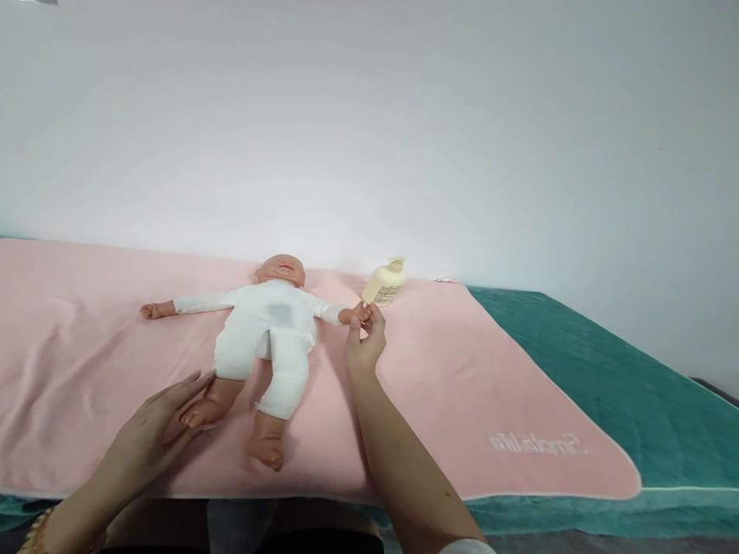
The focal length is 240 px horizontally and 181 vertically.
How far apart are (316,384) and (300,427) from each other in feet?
0.240

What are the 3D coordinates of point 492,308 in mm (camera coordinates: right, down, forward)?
(332, 118, 810)

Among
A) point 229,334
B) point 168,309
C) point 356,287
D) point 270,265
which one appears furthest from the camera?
point 356,287

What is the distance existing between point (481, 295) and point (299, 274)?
0.594 m

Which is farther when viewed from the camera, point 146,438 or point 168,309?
point 168,309

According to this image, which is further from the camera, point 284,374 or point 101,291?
point 101,291

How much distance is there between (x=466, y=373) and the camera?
500 millimetres

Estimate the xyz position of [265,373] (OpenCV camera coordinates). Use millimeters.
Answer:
(-164, 206, 362)

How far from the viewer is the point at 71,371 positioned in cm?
24.8

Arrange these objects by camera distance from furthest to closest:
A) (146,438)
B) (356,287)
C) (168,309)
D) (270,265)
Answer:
(356,287) > (270,265) > (168,309) > (146,438)

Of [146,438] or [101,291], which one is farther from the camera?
[101,291]

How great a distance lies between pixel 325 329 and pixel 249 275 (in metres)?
0.275

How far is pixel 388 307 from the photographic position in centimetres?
62.5

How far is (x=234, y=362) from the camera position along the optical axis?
27.1 centimetres

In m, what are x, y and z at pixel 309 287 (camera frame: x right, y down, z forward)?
(-0.154, 0.037, 0.616)

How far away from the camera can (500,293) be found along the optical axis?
0.912m

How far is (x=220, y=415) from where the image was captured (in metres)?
0.244

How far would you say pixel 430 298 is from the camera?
0.710 metres

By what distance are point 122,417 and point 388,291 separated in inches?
20.62

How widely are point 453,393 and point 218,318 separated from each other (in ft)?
1.468

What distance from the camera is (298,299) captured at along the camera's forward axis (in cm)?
46.5

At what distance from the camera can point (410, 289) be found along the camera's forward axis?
0.736 metres

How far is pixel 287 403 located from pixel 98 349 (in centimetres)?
32.2
